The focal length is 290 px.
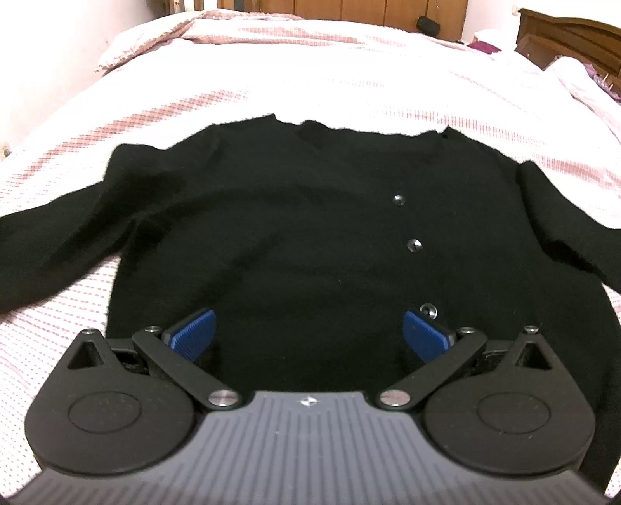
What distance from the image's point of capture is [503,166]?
1.042ft

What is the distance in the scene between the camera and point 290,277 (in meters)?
0.196

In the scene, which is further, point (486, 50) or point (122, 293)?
point (486, 50)

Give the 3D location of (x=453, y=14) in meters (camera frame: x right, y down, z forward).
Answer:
(1.394, -2.274, 1.918)

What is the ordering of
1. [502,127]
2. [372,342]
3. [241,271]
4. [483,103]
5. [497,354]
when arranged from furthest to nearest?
[483,103]
[502,127]
[241,271]
[372,342]
[497,354]

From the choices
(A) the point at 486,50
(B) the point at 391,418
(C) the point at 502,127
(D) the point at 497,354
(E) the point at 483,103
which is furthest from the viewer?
(A) the point at 486,50

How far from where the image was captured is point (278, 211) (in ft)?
0.776

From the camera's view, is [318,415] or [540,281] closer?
[318,415]

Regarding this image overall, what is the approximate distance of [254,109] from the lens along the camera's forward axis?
0.374 m

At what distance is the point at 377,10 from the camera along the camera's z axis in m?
1.976

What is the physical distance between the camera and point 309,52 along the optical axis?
64.8 centimetres

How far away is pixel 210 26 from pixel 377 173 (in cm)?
91.7

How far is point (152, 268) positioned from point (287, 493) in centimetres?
19.4

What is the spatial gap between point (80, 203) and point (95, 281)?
0.323 ft

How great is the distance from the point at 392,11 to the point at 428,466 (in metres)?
3.036

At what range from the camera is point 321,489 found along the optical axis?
0.120 feet

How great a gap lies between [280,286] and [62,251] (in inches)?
7.57

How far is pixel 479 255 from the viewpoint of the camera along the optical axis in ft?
0.714

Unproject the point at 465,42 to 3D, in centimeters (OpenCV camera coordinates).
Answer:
(151.4, -200.1, 203.4)

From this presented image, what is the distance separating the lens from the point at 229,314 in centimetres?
17.5

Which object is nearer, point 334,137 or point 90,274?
point 90,274

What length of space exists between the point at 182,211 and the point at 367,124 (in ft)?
0.863

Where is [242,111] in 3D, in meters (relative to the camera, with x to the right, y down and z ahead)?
(-0.095, -0.187, 0.368)
